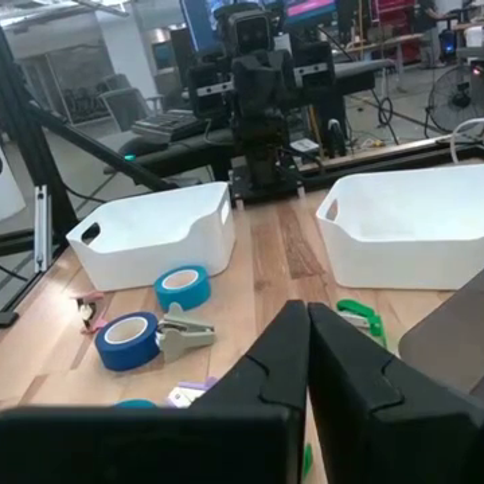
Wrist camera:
The lateral offset of the blue tape roll at (x=125, y=342) from the gripper fingertips is 14.1 cm to the left.
In the gripper frame, the vertical correction needed to align with the blue tape roll at (x=125, y=342) is 17.1 cm down.
Looking down the gripper's axis, the fingertips are behind the blue tape roll at (x=125, y=342) by 25.0 cm.
